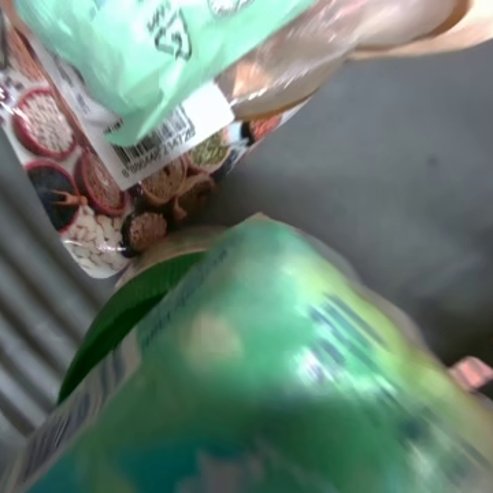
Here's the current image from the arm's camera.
In which lateral direction, left or right, does the pale teal packet near [148, 48] sit relative to the gripper?
A. left
B. right
Answer: A
How far forward of the tool tip is the pale teal packet near [148, 48], along the tool axis?
A. 2.4 cm
B. 3.5 cm
Answer: B
In the wrist cam, what up/down offset separates the end effector's pointing axis from the pale teal packet near [148, 48]?
A. 6.9 cm down
B. 6.9 cm up
Answer: B
